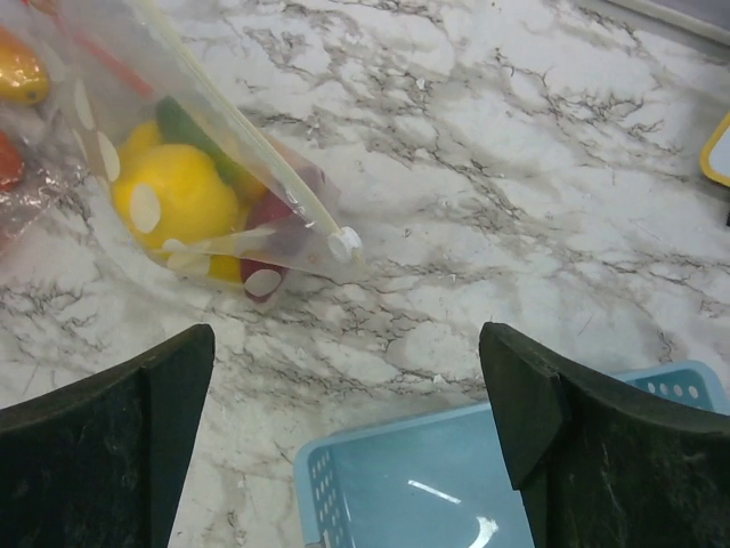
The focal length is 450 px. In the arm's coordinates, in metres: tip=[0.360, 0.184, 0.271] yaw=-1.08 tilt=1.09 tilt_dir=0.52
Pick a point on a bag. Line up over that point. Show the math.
Bag: pixel (221, 204)
Where the gripper would land: (375, 356)
Gap right in the image: about -0.093 m
Gap up in the image: about 0.094 m
Image right, in the arm's axes = (cos(yaw), sin(yaw)) = (cos(-1.08), sin(-1.08)) = (0.471, -0.882)
Image up, in the arm's axes = (-sin(yaw), cos(yaw)) = (0.882, 0.471)
Move = gap right * image right + gap up * image up = -0.093 * (0.471, -0.882) + 0.094 * (0.882, 0.471) = (0.039, 0.126) m
New position = tip + move = (0.360, 0.184) + (0.039, 0.126) = (0.399, 0.310) m
Distance to move = sqrt(0.039^2 + 0.126^2) = 0.132 m
Already lined up (within 0.02 m)? 0.132 >= 0.02, so no
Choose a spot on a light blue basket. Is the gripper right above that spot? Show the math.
Light blue basket: pixel (422, 482)
Where the gripper would land: (375, 356)
Gap right in the image: about 0.039 m
Gap up in the image: about -0.106 m
Image right, in the arm's axes = (cos(yaw), sin(yaw)) = (cos(-1.08), sin(-1.08)) = (0.471, -0.882)
Image up, in the arm's axes = (-sin(yaw), cos(yaw)) = (0.882, 0.471)
Move = gap right * image right + gap up * image up = 0.039 * (0.471, -0.882) + (-0.106) * (0.882, 0.471) = (-0.075, -0.084) m
New position = tip + move = (0.360, 0.184) + (-0.075, -0.084) = (0.285, 0.100) m
Distance to move = sqrt((-0.075)^2 + (-0.084)^2) = 0.113 m
Lined up (within 0.02 m)? 0.113 >= 0.02, so no
